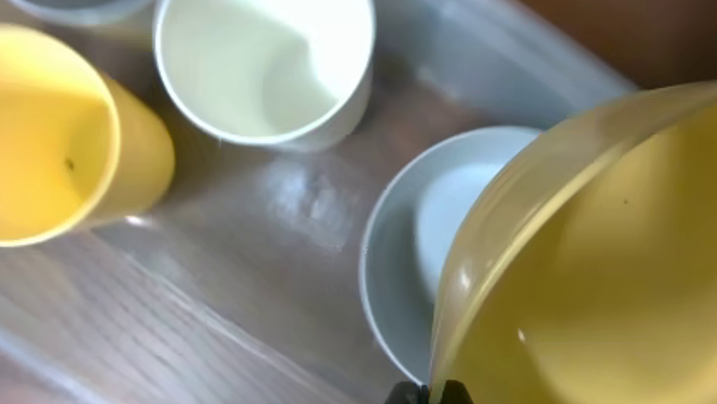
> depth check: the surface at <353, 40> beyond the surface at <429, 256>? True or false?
false
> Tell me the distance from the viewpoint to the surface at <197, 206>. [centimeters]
about 29.2 centimeters
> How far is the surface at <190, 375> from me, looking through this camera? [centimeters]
about 29.0 centimeters
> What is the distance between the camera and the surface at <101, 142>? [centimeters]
about 28.9 centimeters
